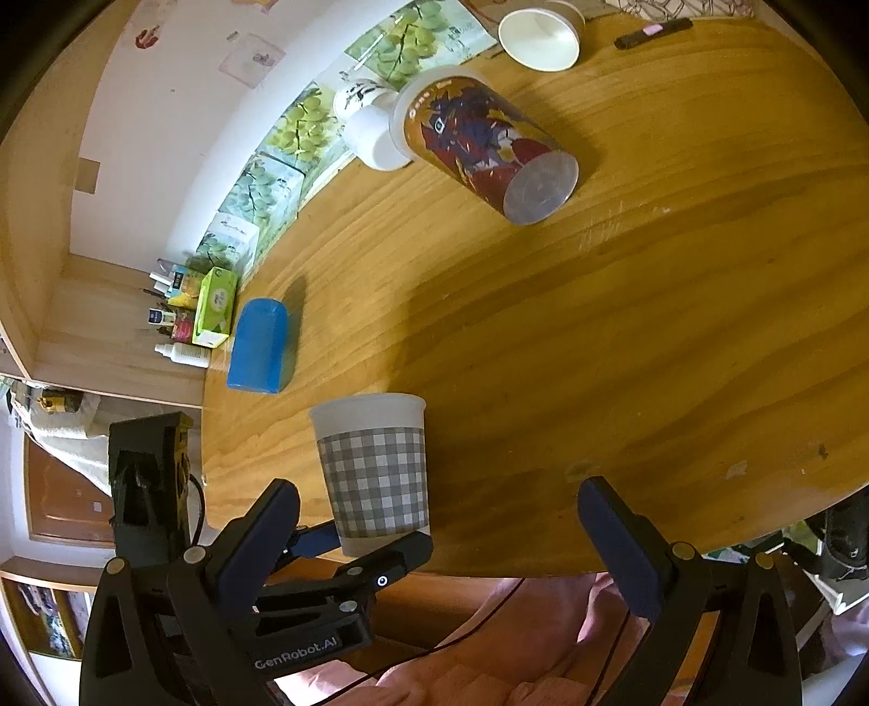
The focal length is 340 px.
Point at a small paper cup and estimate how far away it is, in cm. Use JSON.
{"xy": [369, 437], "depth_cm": 16.0}
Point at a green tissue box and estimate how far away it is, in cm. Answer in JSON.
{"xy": [212, 325], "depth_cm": 48.0}
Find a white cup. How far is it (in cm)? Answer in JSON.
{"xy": [366, 136], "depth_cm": 24.6}
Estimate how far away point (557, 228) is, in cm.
17.8
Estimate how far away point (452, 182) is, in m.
0.236
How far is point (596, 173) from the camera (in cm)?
16.4
